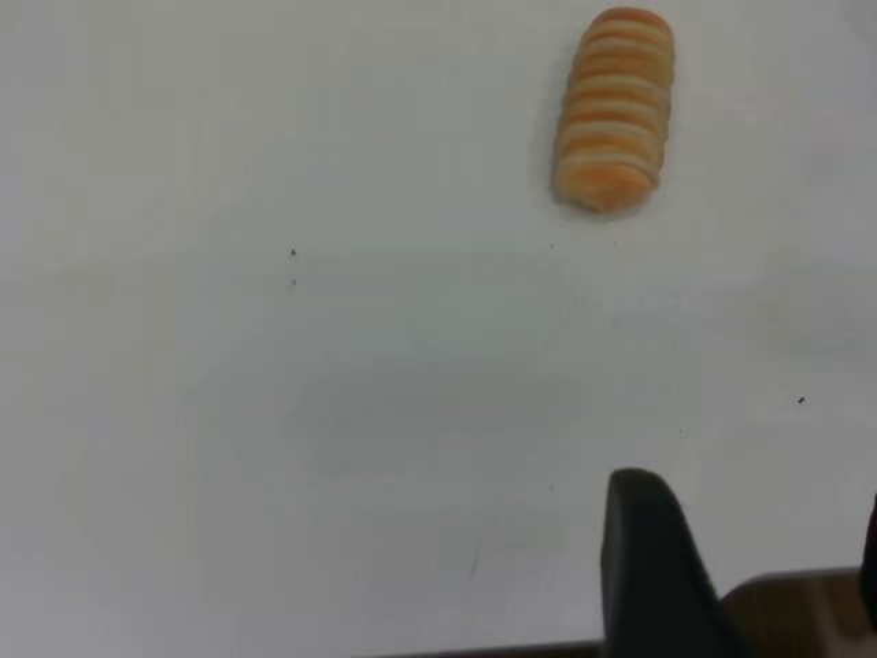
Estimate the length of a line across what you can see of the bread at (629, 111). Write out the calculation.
Actual span ≈ 6.3 cm
Edge pixels: (565, 101), (668, 118)
Span in the image = √((668 - 565)² + (118 - 101)²) = 104 px
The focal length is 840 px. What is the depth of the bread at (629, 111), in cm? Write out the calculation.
Depth = focal length · actual span / span in the image = 840 · 6.3 / 104 = 50.9 cm
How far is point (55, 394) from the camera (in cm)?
46.4
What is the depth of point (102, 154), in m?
0.540
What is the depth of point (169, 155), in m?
0.540
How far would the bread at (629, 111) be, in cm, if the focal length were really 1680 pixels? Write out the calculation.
Depth = focal length · actual span / span in the image = 1680 · 6.3 / 104 = 101.8 cm
